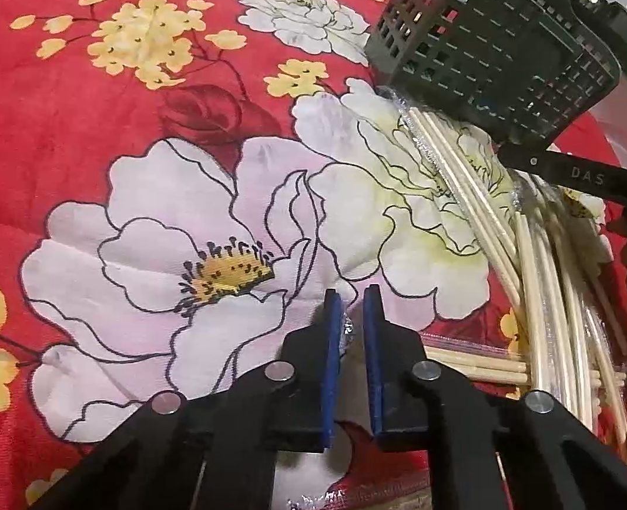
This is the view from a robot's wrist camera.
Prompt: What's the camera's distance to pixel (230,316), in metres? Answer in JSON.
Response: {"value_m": 0.108}

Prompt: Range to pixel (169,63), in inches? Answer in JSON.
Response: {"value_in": 5.9}

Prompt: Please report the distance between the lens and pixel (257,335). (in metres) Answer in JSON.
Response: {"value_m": 0.108}

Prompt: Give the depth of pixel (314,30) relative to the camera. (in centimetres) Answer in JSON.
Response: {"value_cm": 21.2}

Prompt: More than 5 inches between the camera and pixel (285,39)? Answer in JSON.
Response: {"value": true}

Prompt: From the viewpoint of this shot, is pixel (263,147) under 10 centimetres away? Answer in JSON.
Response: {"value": false}

